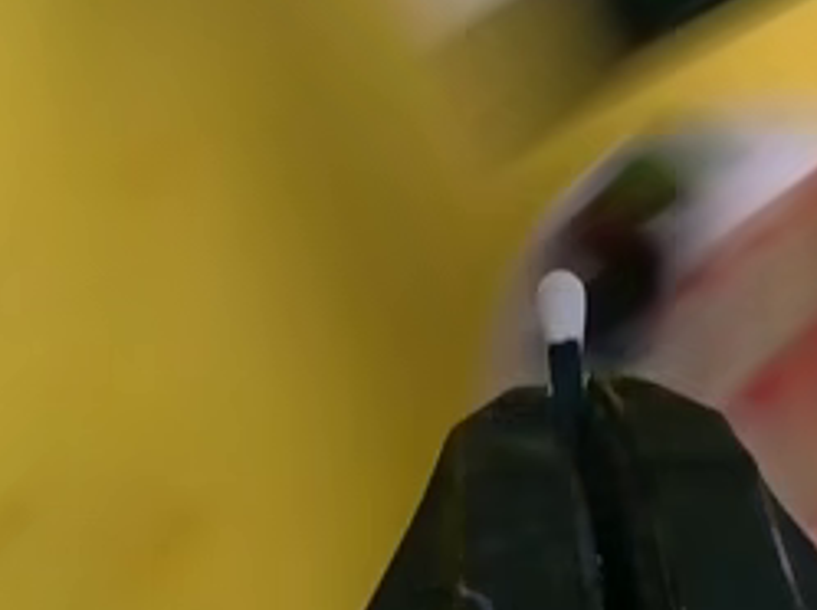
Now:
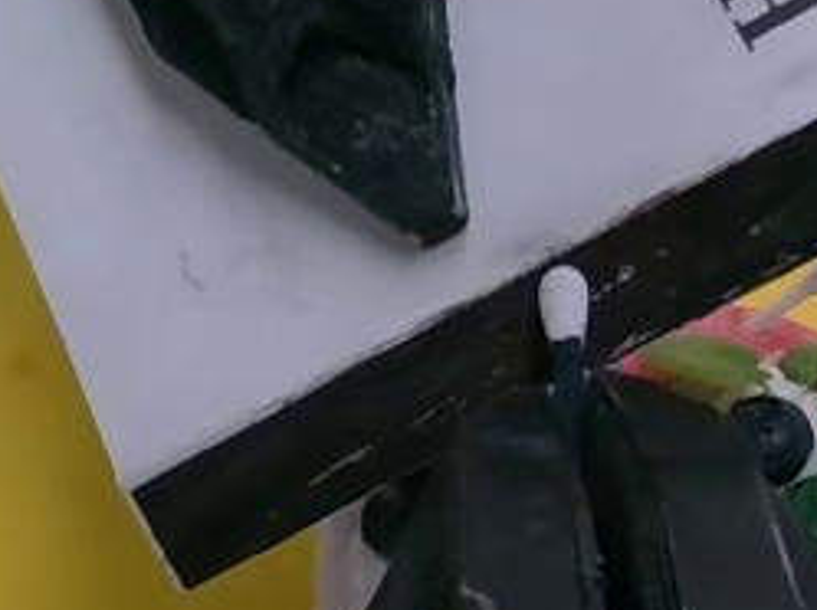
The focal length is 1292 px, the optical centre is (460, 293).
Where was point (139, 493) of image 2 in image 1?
moved
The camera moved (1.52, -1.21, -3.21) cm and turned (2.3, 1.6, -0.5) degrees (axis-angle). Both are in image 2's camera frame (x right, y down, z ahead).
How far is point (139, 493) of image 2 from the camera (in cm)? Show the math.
Match in image 1: it moved, so can't triangulate
Depth by eye ≈ 11.2 cm
